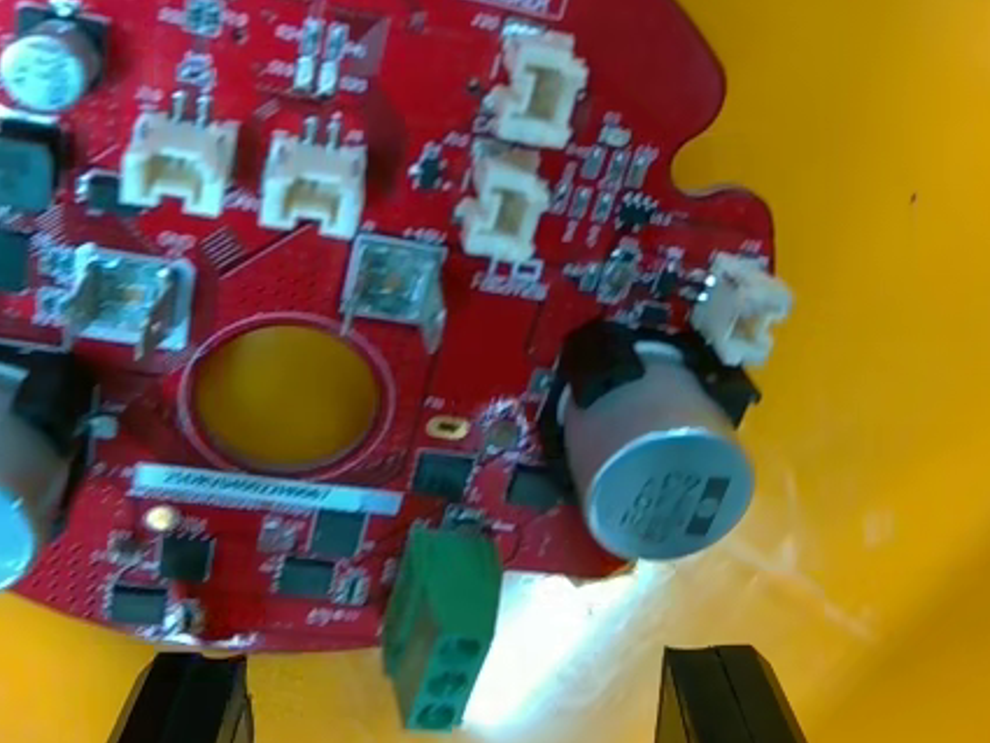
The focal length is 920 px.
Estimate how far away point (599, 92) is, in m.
0.082
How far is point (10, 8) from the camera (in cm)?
7.3
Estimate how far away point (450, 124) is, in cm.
8.2
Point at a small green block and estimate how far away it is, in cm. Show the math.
Location: (441, 646)
Edges: (413, 729), (467, 514)
Apparent span = √((467 − 413)² + (729 − 514)²) = 222 px
Real span ≈ 2.3 cm
Distance = focal length × real span ÷ apparent span = 920 × 2.3 ÷ 222 = 9.5 cm
